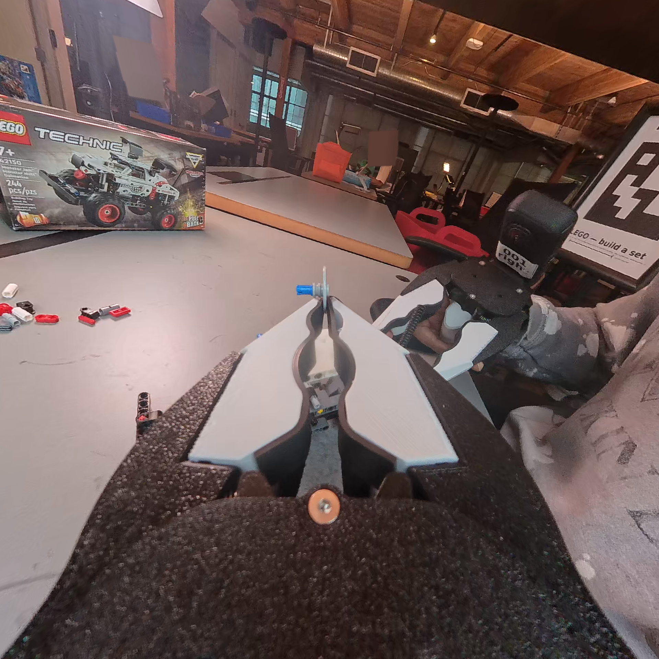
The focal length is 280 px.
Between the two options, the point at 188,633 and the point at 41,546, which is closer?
the point at 188,633

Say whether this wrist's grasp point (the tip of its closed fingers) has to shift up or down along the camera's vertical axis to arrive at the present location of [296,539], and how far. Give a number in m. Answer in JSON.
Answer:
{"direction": "down", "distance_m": 0.050}

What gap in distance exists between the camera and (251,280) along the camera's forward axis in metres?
0.435

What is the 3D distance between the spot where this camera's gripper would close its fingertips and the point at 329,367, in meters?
0.062

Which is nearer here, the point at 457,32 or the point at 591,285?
the point at 591,285

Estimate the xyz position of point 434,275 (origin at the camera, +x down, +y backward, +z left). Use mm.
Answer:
(-55, -283, -107)

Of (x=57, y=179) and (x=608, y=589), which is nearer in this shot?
(x=608, y=589)

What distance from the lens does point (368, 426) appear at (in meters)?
0.072

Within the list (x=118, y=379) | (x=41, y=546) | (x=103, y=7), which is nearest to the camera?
(x=41, y=546)

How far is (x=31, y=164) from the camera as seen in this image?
0.343 m

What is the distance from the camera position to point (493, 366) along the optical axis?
416 mm

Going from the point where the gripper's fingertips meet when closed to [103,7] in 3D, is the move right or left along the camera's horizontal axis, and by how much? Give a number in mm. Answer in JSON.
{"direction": "left", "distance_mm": 406}

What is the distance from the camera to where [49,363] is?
219 millimetres

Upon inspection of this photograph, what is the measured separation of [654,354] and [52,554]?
416 millimetres

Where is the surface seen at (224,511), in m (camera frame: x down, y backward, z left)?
(0.034, -0.051, 0.019)

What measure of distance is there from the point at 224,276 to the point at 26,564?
35.1 cm

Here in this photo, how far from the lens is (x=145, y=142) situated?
41.6 centimetres

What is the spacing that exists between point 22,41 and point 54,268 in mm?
5126

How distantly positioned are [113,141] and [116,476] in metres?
0.513

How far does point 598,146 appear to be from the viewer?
16.359 ft

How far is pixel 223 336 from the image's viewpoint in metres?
0.306

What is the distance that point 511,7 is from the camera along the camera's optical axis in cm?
268.5

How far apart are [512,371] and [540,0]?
4219 millimetres

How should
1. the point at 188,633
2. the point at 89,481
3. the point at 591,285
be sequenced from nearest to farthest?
the point at 188,633 → the point at 89,481 → the point at 591,285

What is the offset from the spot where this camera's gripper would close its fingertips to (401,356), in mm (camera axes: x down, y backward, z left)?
(24, 57, -25)

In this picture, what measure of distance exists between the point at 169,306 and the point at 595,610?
368 millimetres

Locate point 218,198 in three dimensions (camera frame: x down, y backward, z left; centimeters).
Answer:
(-32.7, -69.2, 27.9)
